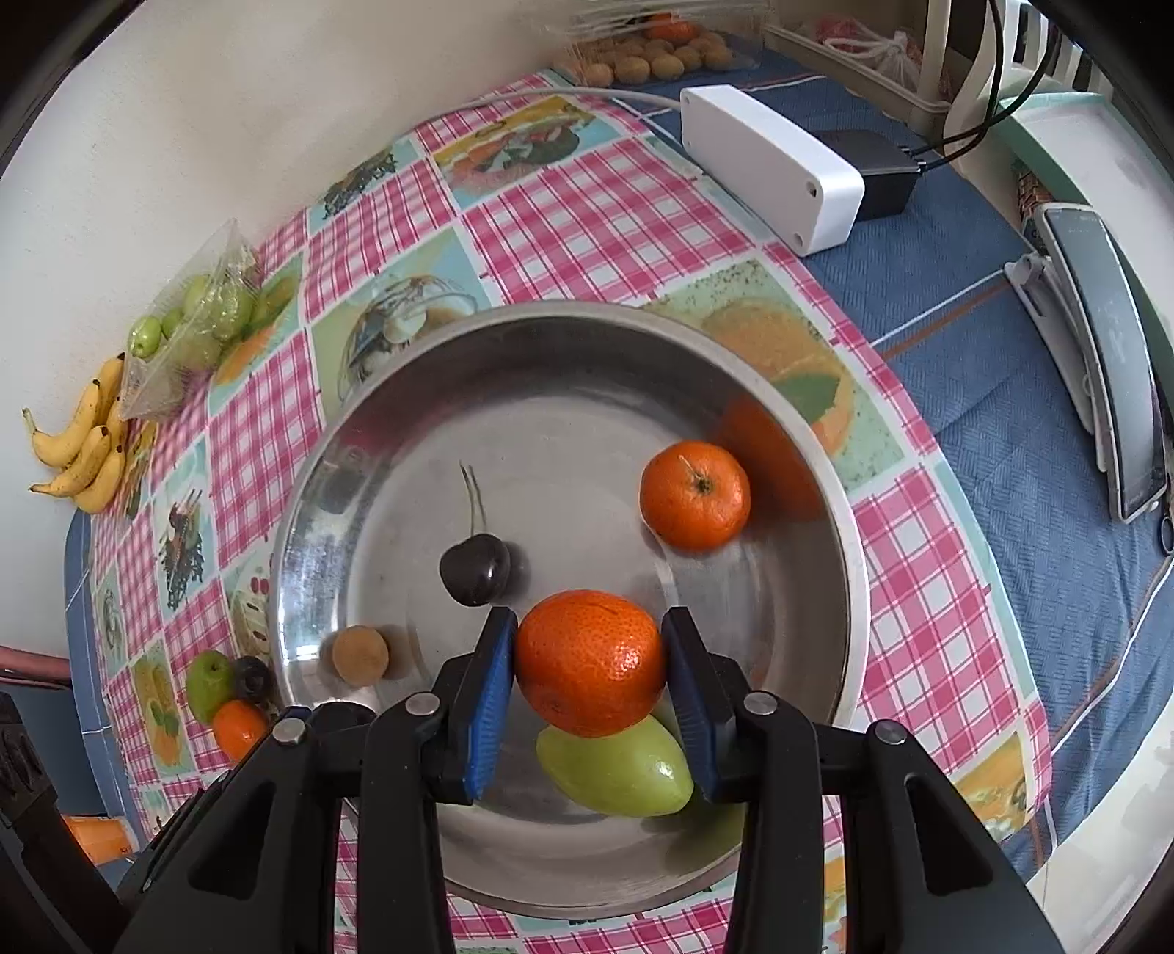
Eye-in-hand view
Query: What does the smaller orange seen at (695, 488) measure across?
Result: Approx. 1.4 in.
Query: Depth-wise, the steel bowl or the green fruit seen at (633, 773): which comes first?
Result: The green fruit.
